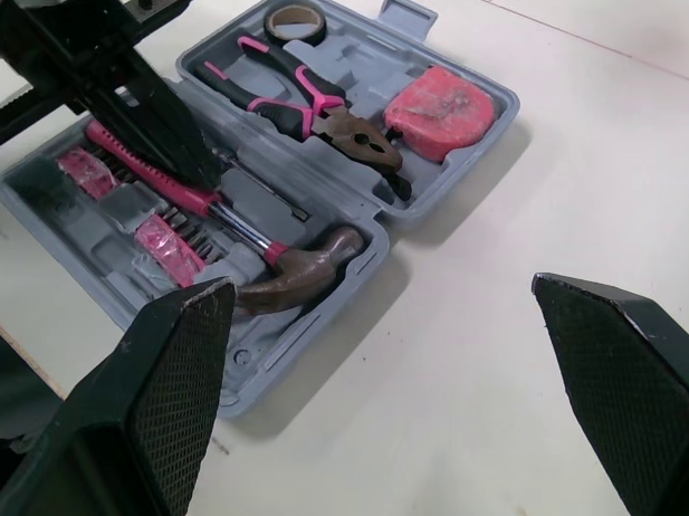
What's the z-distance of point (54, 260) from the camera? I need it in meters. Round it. 0.24 meters.
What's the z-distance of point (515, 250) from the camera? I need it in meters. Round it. 0.23 meters.
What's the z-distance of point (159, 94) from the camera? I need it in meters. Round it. 0.21 meters.
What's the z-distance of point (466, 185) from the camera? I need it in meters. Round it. 0.25 meters.
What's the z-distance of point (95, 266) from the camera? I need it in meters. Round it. 0.23 meters.
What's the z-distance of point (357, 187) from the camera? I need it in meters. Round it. 0.24 meters.
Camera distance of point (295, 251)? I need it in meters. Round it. 0.22 meters.
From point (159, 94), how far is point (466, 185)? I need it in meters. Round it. 0.17 meters.
